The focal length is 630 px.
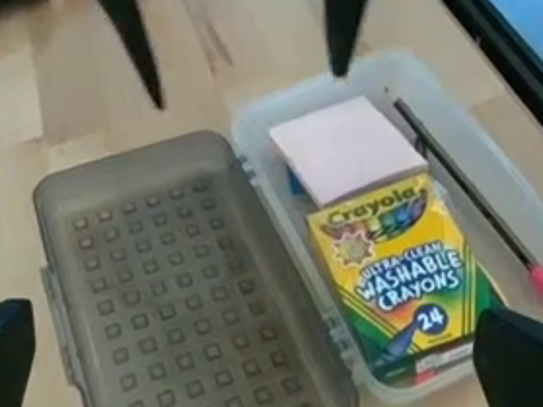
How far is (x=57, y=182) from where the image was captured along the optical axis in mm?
400

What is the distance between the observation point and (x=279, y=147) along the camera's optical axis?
432 millimetres

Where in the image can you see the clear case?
(485, 291)

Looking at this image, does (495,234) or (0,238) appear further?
(0,238)

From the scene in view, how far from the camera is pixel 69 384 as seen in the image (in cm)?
36.6

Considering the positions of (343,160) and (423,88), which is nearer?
(343,160)

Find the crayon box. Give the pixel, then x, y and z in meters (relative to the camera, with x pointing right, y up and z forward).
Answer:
[398, 267], at (0.064, -0.033, 0.333)

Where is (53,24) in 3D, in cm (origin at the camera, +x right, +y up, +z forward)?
(-20.0, 16.4, 56.2)

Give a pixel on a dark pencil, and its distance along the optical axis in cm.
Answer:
[470, 203], 41.1 cm

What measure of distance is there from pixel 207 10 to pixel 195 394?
1.118 feet

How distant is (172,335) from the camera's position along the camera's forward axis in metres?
0.364

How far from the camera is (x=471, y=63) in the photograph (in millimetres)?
480

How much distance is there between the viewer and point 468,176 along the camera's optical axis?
422 millimetres

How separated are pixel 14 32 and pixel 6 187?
18.4 cm

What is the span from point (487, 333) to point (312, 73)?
40.3 cm

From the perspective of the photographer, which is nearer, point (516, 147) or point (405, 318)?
point (405, 318)

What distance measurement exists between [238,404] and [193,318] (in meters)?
0.059

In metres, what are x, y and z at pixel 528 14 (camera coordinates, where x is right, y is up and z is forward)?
(0.633, 0.470, 1.669)

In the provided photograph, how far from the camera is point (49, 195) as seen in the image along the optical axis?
0.399 m

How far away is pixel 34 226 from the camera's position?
434 mm
